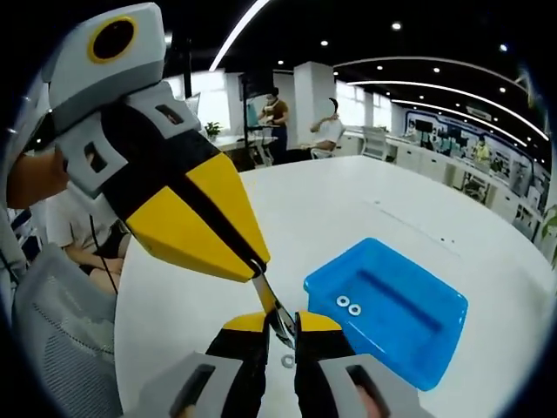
i need the depth for the table at (166, 297)
Report lengths in feet. Tell me briefly.

It's roughly 0.7 feet from the lens.

i need the depth for the surface at (241, 161)
Report lengths in feet. Tell me briefly.

It's roughly 7.0 feet from the lens.

i need the depth for the surface at (278, 130)
Report lengths in feet. Tell me briefly.

It's roughly 7.2 feet from the lens.

i need the depth for the surface at (357, 74)
Report lengths in feet. Tell me briefly.

It's roughly 10.6 feet from the lens.

i need the depth for the surface at (392, 239)
Report lengths in feet. Tell me briefly.

It's roughly 1.0 feet from the lens.

i need the depth for the surface at (232, 142)
Report lengths in feet. Tell me briefly.

It's roughly 6.3 feet from the lens.

Does the camera see the surface at (312, 102) at a greater distance than the tweezers at (274, 306)? Yes or no?

Yes.

